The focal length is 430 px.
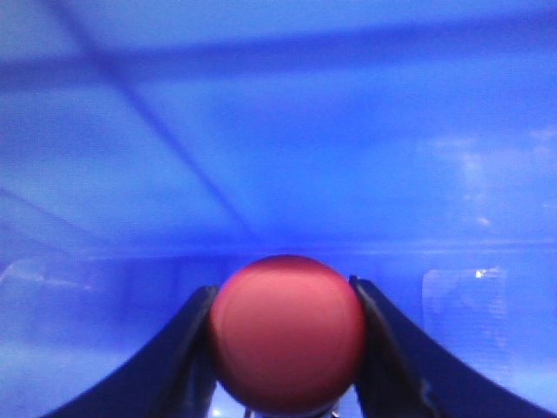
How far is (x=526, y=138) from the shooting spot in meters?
0.098

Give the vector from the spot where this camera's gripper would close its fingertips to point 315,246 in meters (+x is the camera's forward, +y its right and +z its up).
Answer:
(0.070, 0.014, 0.011)

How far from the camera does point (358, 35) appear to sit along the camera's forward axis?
71 millimetres

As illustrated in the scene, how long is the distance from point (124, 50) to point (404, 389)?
0.245ft

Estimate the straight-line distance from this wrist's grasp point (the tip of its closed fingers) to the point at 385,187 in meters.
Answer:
0.047

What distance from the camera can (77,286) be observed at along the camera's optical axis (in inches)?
7.95

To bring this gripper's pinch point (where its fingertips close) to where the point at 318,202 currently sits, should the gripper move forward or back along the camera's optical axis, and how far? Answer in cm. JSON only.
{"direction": "forward", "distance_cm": 2.3}

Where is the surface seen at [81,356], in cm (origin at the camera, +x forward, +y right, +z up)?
(19.0, -8.6, -6.9)

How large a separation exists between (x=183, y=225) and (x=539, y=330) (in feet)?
0.471

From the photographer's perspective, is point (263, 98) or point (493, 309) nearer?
point (263, 98)

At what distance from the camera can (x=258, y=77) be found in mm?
81

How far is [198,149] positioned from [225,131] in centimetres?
1.2

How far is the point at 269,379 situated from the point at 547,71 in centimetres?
8.1

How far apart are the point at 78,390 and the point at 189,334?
13.1cm

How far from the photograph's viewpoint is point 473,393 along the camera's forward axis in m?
0.066

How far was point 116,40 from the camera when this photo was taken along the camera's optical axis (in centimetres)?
7.3

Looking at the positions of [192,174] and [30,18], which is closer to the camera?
[30,18]

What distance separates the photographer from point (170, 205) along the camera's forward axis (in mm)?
147

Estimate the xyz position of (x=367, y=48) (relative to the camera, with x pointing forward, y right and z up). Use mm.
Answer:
(73, 16, 26)

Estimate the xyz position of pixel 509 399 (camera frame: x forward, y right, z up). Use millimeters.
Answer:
(64, 35, -30)

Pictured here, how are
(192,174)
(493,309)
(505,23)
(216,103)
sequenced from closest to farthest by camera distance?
(505,23) < (216,103) < (192,174) < (493,309)

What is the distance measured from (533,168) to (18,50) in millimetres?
119

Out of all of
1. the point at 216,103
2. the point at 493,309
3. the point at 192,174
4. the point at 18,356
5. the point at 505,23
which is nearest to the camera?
the point at 505,23

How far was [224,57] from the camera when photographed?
7.6cm

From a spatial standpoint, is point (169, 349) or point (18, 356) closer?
point (169, 349)

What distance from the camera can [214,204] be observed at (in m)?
0.145

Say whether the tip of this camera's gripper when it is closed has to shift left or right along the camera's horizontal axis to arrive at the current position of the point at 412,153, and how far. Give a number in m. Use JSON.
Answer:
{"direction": "right", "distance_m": 0.031}
